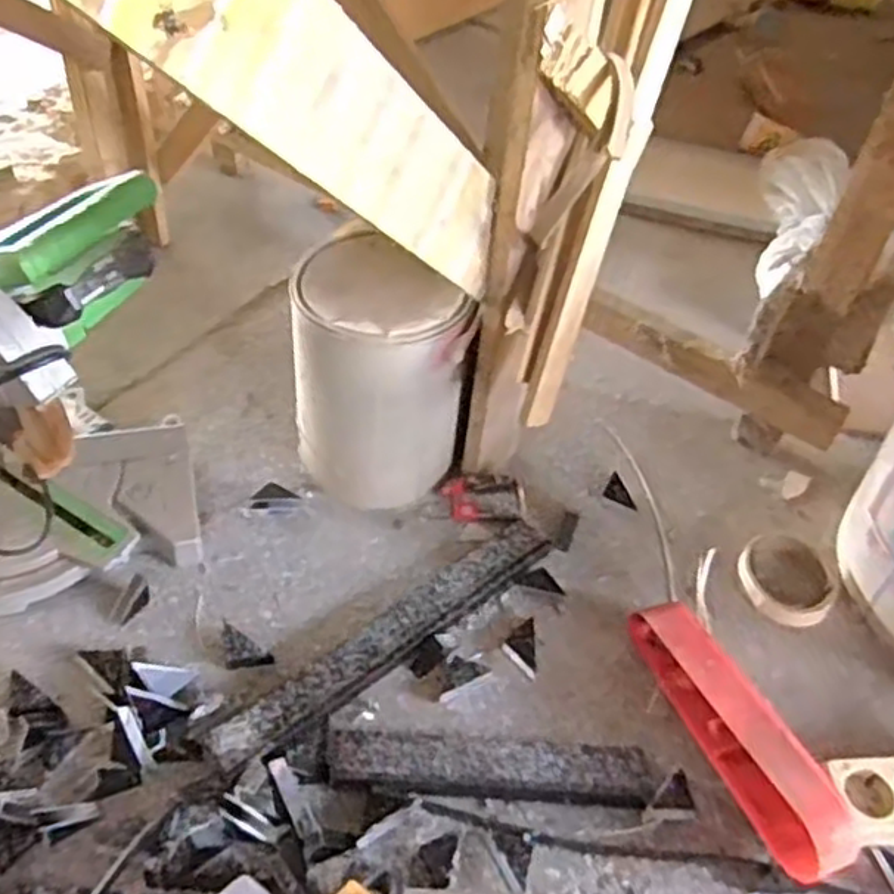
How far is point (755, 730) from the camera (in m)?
0.729
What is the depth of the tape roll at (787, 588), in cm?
89.2
